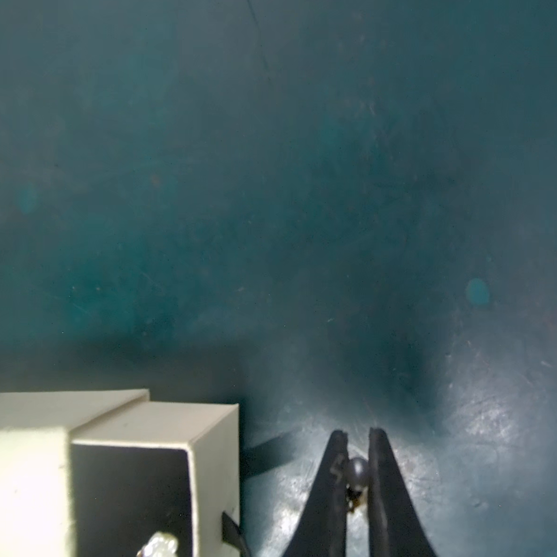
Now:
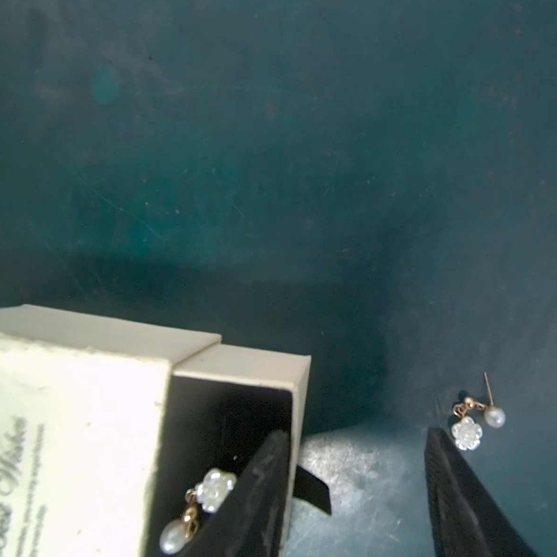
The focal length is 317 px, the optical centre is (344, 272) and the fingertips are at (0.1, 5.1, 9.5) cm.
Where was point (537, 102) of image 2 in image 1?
[395, 100]
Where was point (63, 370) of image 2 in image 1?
out of view
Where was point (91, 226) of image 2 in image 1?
[37, 317]
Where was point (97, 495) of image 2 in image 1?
[31, 550]
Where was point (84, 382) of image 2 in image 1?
[8, 457]
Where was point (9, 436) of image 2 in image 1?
out of view
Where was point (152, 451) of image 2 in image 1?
[64, 507]
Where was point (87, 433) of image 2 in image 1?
[16, 499]
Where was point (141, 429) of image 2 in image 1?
[52, 490]
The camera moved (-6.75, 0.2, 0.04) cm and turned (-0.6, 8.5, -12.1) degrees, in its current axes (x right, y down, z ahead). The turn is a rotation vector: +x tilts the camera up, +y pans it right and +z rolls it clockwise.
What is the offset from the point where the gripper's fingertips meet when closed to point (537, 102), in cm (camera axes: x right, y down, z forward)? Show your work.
In image 1: (395, 100)
Lens distortion: small
With the camera's turn undone = (395, 100) rotated by (0.6, -8.5, 12.1) degrees = (383, 109)
Shift in x = 383 - 537 = -154 px
Pixels from centre = 383 - 344 = 39 px
Depth = (focal length * move right - pixels from centre * move ahead) / shift = (317 * (-6.75) - 39 * 0.04) / (-154) = (-2139.75 - 1.56) / (-154) = -2141.31 / (-154) = 13.9 cm
Right of the camera ~ 8.5 cm
Down from the camera ~ -7.0 cm
Offset = (right, down, depth) - fingertips = (8.5, -7.0, 13.9) - (0.1, 5.1, 9.5) = (8.4, -12.1, 4.4) cm
Would closing now pinch that exact spot? no
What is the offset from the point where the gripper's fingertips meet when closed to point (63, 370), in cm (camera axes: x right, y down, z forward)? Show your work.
In image 1: out of view, so can't triangulate
Estimated depth ~ 9.0 cm
Right of the camera ~ -8.0 cm
Down from the camera ~ 2.6 cm
Offset = (right, down, depth) - fingertips = (-8.0, 2.6, 9.0) - (0.1, 5.1, 9.5) = (-8.1, -2.5, -0.5) cm
Would closing now pinch that exact spot? no
